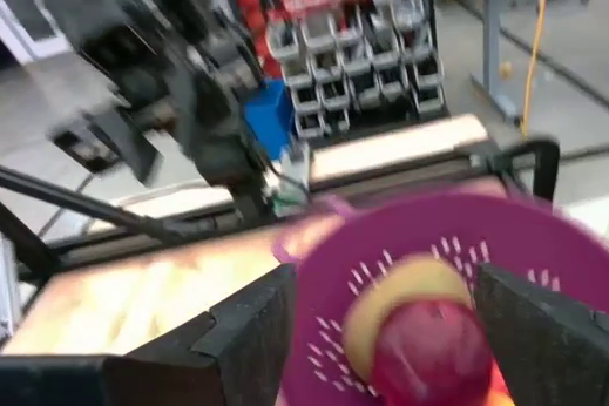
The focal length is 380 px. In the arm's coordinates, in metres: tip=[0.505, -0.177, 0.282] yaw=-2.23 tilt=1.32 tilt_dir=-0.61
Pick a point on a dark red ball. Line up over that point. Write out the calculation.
Dark red ball: at (431, 345)
Going straight down, the gripper lands at: (400, 352)
Gap right in the image ≈ 0.011 m
Gap up in the image ≈ -0.001 m
Image right, in the arm's axes = (cos(yaw), sin(yaw)) = (cos(-2.23), sin(-2.23)) = (-0.612, -0.790)
Image up, in the arm's axes = (-sin(yaw), cos(yaw)) = (0.790, -0.612)
Move = gap right × image right + gap up × image up = 0.011 × (-0.612, -0.790) + (-0.001) × (0.790, -0.612) = (-0.008, -0.008) m
Goal = tip + move = (0.505, -0.177) + (-0.008, -0.008) = (0.497, -0.185) m
Length of the move = √((-0.008)² + (-0.008)²) = 0.011 m
Lined up to begin with (within 0.02 m)? 0.011 < 0.02, so yes
